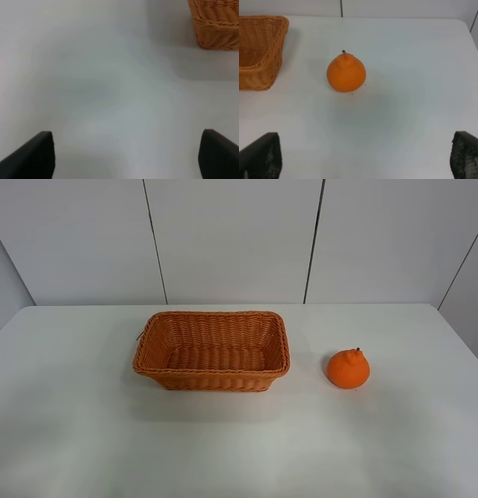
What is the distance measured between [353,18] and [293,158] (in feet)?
1.533

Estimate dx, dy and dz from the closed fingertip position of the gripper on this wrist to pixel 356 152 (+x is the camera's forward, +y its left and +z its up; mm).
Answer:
(286, 8, -82)

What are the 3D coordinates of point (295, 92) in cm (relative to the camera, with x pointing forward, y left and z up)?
(50.3, 14.0, -0.7)

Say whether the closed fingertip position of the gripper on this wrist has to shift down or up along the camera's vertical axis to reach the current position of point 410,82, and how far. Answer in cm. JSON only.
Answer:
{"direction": "up", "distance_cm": 4.6}

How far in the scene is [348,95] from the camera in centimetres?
49.5

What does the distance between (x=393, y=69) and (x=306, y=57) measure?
0.222 m

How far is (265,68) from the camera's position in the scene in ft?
1.476

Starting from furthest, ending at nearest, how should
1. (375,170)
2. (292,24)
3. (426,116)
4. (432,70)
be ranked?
(292,24), (432,70), (426,116), (375,170)

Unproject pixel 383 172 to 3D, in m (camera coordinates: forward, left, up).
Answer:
(0.383, -0.040, -0.138)

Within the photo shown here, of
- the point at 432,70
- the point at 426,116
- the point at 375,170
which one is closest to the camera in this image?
the point at 375,170

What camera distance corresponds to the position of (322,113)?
465 mm

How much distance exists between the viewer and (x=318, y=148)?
0.413m

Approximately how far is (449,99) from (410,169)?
0.179 meters

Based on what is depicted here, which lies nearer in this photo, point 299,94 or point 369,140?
point 369,140

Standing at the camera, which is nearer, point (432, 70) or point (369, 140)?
point (369, 140)

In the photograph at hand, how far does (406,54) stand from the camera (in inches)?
22.91

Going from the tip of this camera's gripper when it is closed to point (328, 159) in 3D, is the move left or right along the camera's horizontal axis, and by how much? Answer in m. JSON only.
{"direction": "left", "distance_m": 0.057}

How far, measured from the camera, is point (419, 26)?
0.666m

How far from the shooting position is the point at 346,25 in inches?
26.70

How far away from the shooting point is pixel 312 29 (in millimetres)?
665

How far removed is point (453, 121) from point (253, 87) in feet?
1.369

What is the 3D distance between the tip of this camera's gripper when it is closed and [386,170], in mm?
288

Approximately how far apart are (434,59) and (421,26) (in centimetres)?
14.5

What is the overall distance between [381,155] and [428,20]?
461 millimetres

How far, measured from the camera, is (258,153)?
0.304 feet

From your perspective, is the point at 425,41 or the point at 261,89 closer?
the point at 261,89

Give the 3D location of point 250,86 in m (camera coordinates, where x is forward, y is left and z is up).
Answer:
(0.484, 0.229, 0.008)
